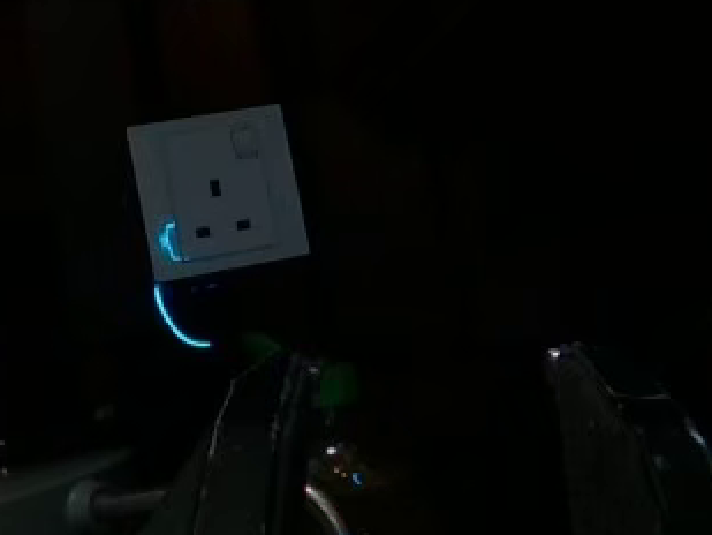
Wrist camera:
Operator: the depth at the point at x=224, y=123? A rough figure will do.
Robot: 50 centimetres.
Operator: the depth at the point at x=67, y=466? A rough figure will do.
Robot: 36 centimetres.
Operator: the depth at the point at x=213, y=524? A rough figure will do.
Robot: 8 centimetres.
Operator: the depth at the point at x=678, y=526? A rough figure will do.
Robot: 7 centimetres.
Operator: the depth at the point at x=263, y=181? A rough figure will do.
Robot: 50 centimetres.
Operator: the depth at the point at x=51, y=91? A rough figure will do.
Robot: 49 centimetres.
